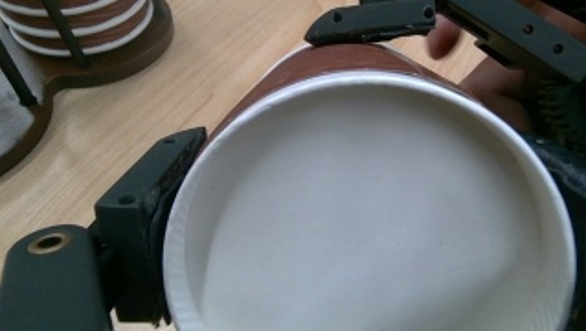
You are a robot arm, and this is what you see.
### Depth to the point at (78, 287), please. Give it in centimeters. Just the number.
5.8

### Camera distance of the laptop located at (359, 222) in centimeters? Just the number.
no laptop visible

### Calculate the distance from the point at (230, 35) to the point at (291, 116). Give it in centimeters. Just the number.
24.3

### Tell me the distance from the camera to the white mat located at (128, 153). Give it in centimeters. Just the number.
not in view

